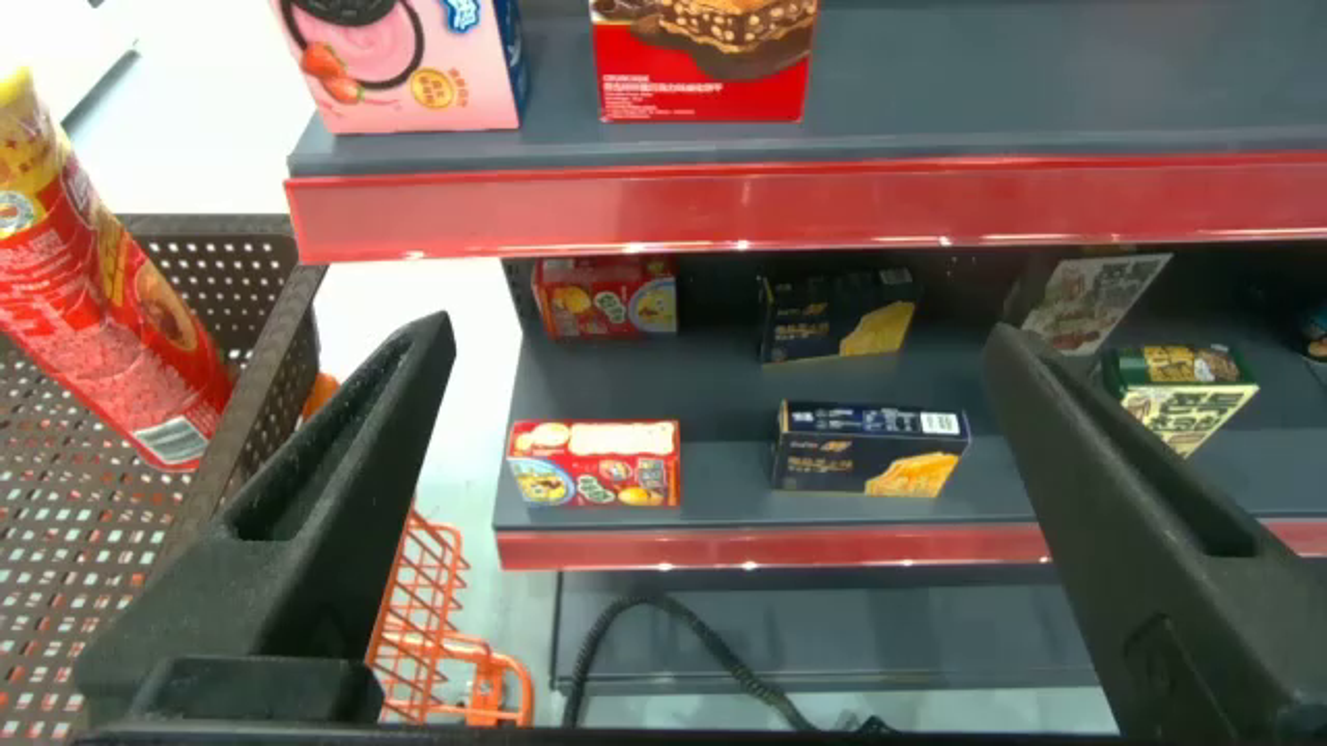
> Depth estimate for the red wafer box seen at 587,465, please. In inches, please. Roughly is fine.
23
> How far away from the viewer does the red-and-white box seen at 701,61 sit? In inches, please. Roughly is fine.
11
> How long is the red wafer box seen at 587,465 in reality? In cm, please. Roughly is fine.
14
